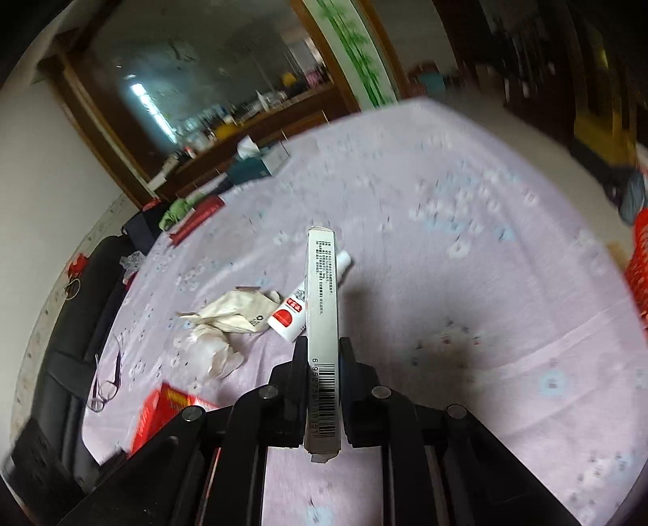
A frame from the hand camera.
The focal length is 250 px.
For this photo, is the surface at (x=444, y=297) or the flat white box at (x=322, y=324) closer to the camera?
The flat white box at (x=322, y=324) is closer.

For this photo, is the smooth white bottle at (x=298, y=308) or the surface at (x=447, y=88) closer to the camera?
The smooth white bottle at (x=298, y=308) is closer.

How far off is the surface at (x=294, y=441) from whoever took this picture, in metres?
About 0.064 metres from the camera.

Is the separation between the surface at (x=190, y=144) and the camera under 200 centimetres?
yep

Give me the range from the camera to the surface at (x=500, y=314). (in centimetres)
About 14.8 centimetres.

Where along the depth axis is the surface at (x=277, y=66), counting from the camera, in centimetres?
I'd say 279.1 centimetres.

